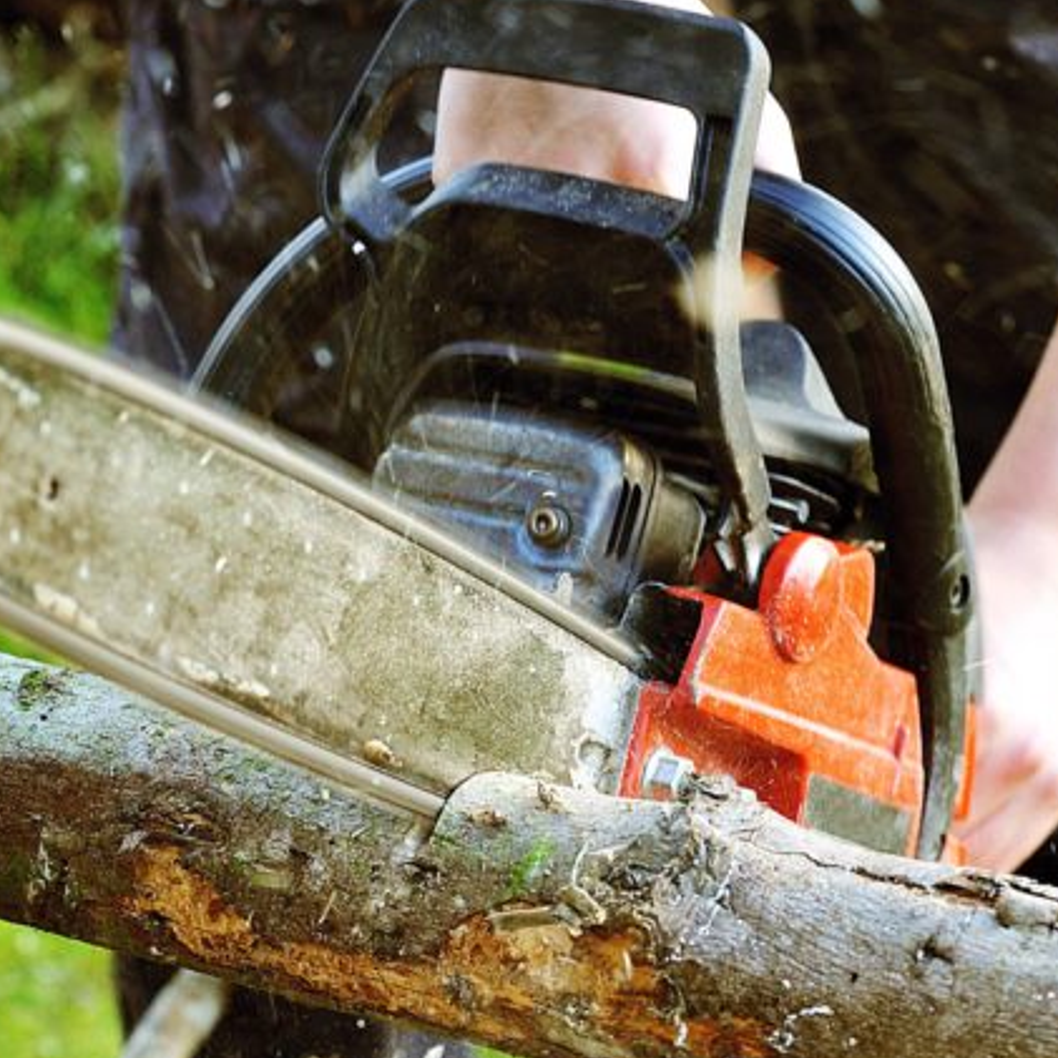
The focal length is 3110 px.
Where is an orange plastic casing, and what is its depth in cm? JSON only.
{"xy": [795, 702], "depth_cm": 112.4}
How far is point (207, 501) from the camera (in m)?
0.944
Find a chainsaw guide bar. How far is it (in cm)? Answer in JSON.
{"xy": [227, 574], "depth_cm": 95.6}
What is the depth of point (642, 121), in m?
1.108
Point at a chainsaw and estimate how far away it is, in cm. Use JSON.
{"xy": [501, 466], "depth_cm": 110.1}
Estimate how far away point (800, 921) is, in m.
0.946
